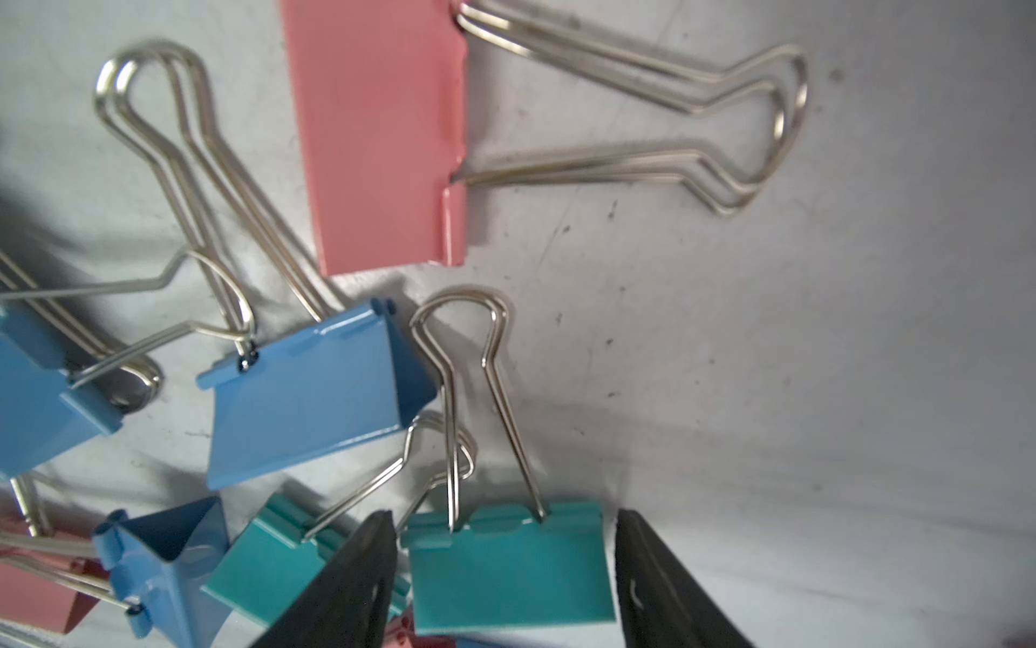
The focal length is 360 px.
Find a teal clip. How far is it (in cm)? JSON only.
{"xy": [516, 570], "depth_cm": 8.9}
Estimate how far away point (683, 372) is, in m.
0.078
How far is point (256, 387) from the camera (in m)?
0.081
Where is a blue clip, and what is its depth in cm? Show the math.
Location: (340, 385)
Endpoints: (212, 436), (414, 353)
Span in pixels = √((414 − 212)² + (436 − 353)²) = 218 px
Actual span ≈ 5.0 cm
Distance = focal length × actual span ÷ span in pixels = 360 × 5.0 ÷ 218 = 8.3 cm
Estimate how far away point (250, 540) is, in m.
0.099
